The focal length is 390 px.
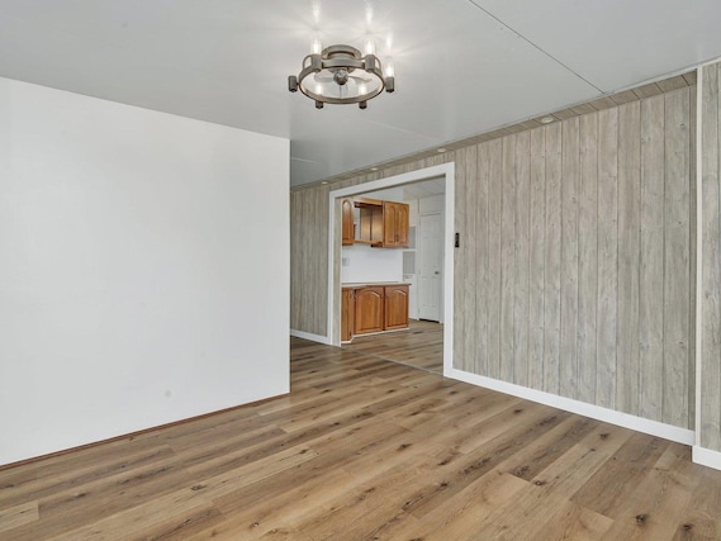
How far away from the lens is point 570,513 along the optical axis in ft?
6.38

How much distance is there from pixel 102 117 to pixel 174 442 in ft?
7.76

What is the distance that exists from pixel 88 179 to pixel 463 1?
8.60 feet

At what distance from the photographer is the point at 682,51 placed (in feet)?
7.19

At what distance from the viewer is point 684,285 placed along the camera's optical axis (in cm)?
265

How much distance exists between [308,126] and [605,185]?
8.06 ft

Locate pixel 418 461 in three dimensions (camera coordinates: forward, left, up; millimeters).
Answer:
(2444, -365, -1199)

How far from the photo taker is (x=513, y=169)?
3.61 metres

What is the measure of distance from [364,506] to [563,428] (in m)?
1.75

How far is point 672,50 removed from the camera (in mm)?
2177

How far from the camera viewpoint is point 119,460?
2508mm

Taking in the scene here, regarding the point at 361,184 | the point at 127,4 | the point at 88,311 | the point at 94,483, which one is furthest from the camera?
the point at 361,184

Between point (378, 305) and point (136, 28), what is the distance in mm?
5194

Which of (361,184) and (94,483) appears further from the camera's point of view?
(361,184)

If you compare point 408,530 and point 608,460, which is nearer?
point 408,530

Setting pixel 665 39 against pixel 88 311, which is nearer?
pixel 665 39

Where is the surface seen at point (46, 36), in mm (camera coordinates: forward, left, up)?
(2033, 1631, 1217)

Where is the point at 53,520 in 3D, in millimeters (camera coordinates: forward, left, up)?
(1930, 1511, -1230)

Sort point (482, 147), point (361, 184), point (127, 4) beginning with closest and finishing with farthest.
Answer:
1. point (127, 4)
2. point (482, 147)
3. point (361, 184)

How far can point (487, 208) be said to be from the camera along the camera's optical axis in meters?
3.82

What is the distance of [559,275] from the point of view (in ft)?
10.9

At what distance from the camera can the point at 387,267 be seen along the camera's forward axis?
24.0 feet

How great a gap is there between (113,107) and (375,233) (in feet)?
14.5
